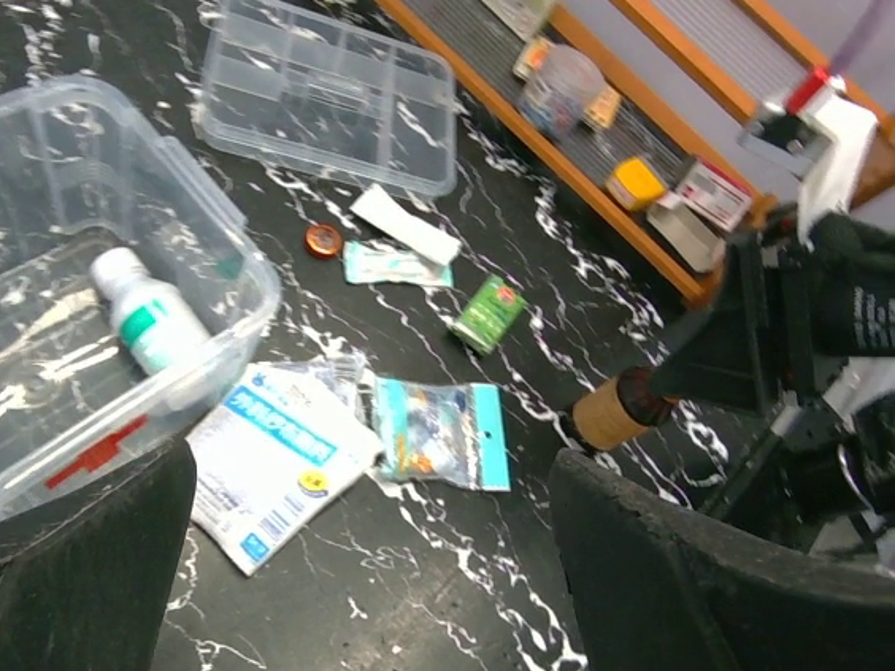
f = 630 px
Input: Suppose the gripper grabbed at its current spot and missed the white bottle at (149, 313); from the camera's view, was the white bottle at (149, 313) to the left or right of the miss?
Output: left
Input: In the camera image, does the white packet at (276, 452) fail to be on the gripper's right?
Output: yes
Input: If this photo were flipped vertically, top to bottom, would the small orange cap at (322, 240) be on the right or left side of the white bottle at (149, 313)?
Output: right
Input: To approach the blue packet at (443, 432) from its side facing away from the gripper, should you come in from the left or right, in the camera's view?
Output: right
Input: If the blue packet at (443, 432) stays put and the white packet at (276, 452) is nudged sideways toward it, is the white packet at (276, 452) nudged left or right?
Output: right
